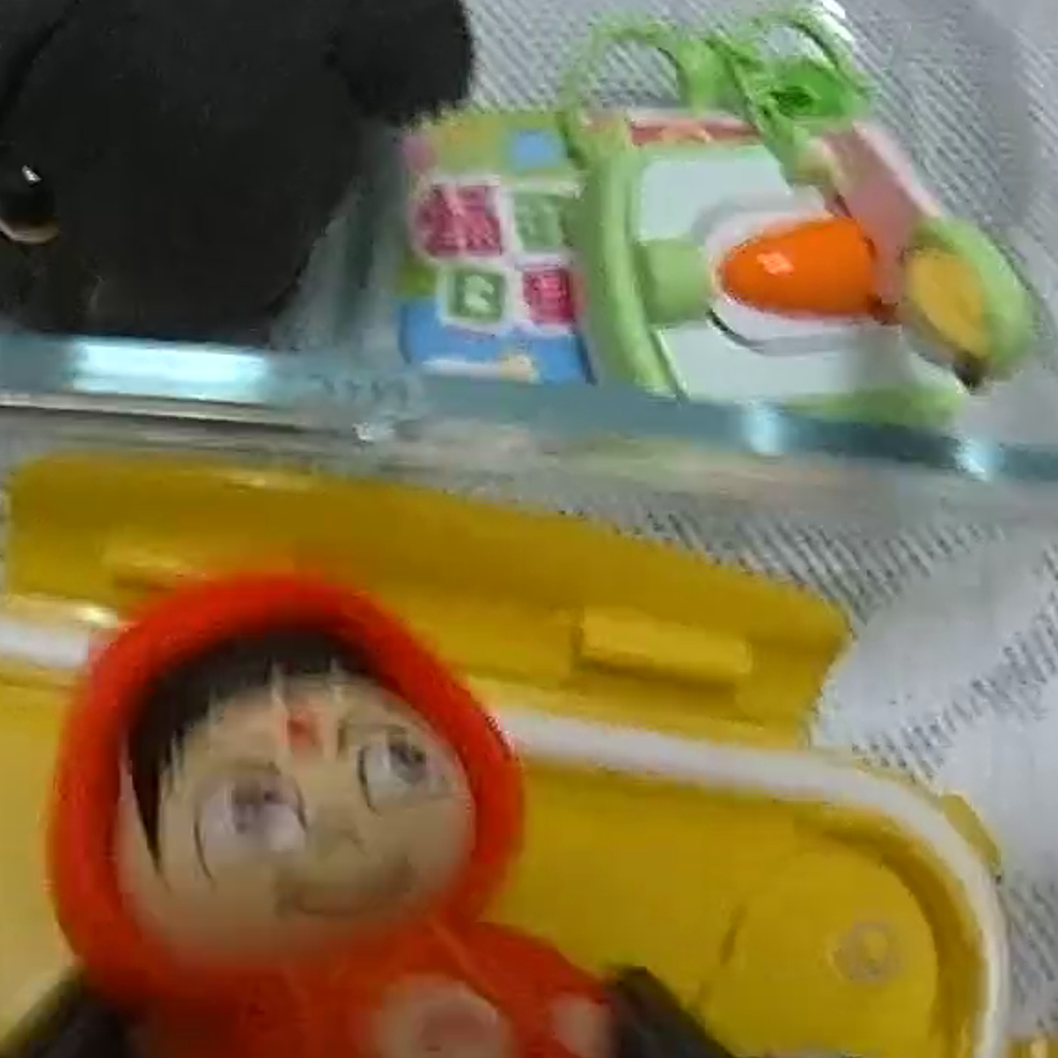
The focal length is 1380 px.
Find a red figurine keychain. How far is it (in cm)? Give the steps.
Location: (285, 809)
Edges: (143, 1032), (507, 869)
Span in pixels = sqrt((507 - 143)^2 + (1032 - 869)^2) = 399 px
Real span ≈ 3.8 cm
Depth = focal length * real span / span in pixels = 1380 * 3.8 / 399 = 13.1 cm
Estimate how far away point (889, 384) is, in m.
0.177
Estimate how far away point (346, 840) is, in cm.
12.5
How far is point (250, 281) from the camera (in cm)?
15.6
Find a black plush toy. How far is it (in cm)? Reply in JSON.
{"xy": [144, 11], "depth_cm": 13.6}
